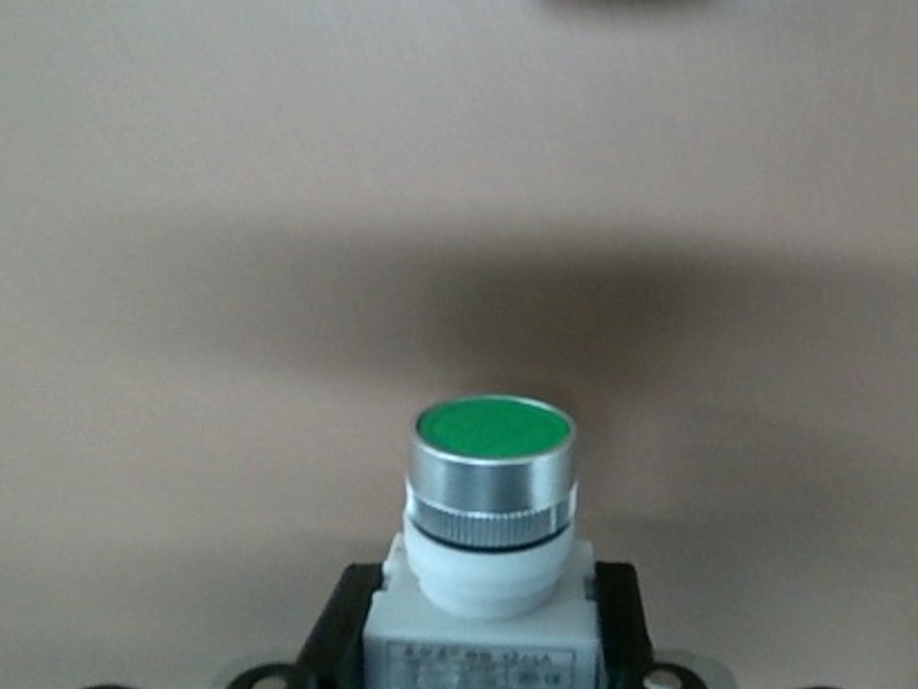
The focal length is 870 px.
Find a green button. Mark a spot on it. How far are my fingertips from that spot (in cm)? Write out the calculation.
Where the fingertips would meet: at (486, 614), depth: about 16.4 cm
Green button: at (481, 427), depth: about 14.1 cm
Ahead = object depth - fingertip depth = 14.1 - 16.4 = -2.3 cm
Right of the fingertips: about 0.1 cm
Down from the fingertips: about -3.9 cm
Distance = sqrt(ahead^2 + right^2 + down^2) = sqrt((-2.3)^2 + 0.1^2 + (-3.9)^2) = 4.5 cm
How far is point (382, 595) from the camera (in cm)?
14.1
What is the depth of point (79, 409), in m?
0.188
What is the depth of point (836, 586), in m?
0.202
